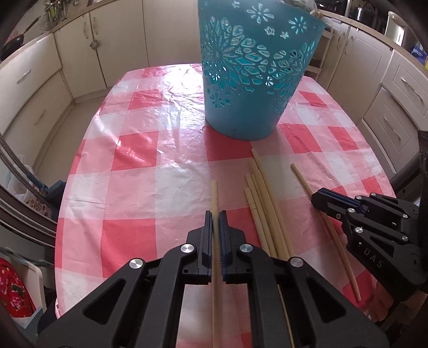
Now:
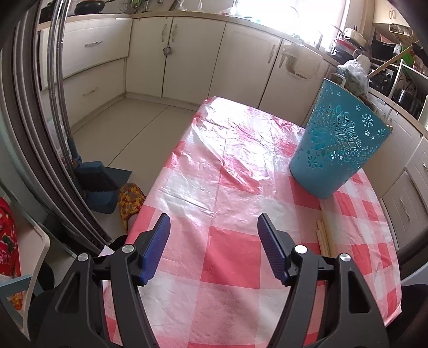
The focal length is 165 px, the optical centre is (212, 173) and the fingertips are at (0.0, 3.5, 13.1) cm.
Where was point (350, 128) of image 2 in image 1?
[238, 35]
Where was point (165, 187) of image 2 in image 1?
[69, 194]
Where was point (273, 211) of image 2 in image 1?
[173, 180]
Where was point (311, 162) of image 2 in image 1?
[215, 101]
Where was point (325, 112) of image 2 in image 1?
[204, 34]
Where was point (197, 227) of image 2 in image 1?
[92, 225]
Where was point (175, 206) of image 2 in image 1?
[76, 210]
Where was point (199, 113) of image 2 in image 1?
[106, 98]
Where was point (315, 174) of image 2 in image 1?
[226, 114]
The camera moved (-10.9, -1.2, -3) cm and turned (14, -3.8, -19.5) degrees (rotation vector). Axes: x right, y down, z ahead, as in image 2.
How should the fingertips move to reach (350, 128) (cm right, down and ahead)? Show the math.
Same point in image 1: (238, 35)
Lens distortion: too large to triangulate
Estimated depth ≈ 13.9 cm
Right of the camera ≈ 16.4 cm
Down from the camera ≈ -5.4 cm
Offset = (right, down, depth) − fingertips = (16.4, -5.4, 13.9) − (0.0, 3.5, 13.1) = (16.4, -8.9, 0.8) cm
Between the fingers? no
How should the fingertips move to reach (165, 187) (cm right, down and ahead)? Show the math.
Same point in image 1: (69, 194)
Lens distortion: too large to triangulate
Estimated depth ≈ 17.4 cm
Right of the camera = (x − centre x) × depth / focal length = (165 − 212) × 17.4 / 165 = -5.0 cm
Down from the camera = (y − centre y) × depth / focal length = (187 − 173) × 17.4 / 165 = 1.5 cm
Offset = (right, down, depth) − fingertips = (-5.0, 1.5, 17.4) − (0.0, 3.5, 13.1) = (-5.0, -2.0, 4.3) cm
Between the fingers? no
